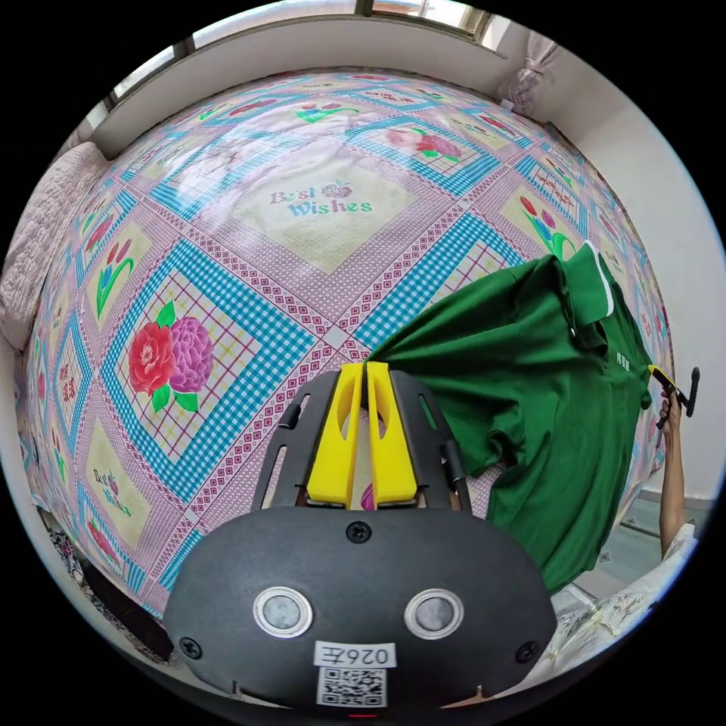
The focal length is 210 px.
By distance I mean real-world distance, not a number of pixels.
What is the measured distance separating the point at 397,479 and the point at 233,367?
0.586 ft

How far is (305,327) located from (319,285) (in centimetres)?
4.4

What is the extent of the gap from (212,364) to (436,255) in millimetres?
257

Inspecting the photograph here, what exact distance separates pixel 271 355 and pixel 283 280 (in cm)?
7.6

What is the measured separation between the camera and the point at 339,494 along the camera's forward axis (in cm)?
6.2

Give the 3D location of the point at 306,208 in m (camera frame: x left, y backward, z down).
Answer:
(0.069, -0.199, -0.186)

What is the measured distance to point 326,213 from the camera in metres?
0.200

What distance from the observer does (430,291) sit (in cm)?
20.1

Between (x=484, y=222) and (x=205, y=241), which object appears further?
(x=484, y=222)

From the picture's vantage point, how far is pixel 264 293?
0.186 metres

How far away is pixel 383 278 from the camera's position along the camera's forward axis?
19.8 cm

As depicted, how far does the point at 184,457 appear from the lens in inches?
6.24

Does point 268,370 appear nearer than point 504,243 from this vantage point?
Yes

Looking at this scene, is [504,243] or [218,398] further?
[504,243]

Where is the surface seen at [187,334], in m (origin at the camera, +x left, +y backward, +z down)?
(0.185, -0.172, -0.036)

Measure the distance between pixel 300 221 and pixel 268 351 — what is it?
0.488 feet

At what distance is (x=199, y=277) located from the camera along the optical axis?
0.179m

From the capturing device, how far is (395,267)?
20.1 cm

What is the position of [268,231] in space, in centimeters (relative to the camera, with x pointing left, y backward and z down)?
(11.0, -19.2, -15.3)

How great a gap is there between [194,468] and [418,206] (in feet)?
1.268

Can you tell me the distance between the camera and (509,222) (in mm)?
227
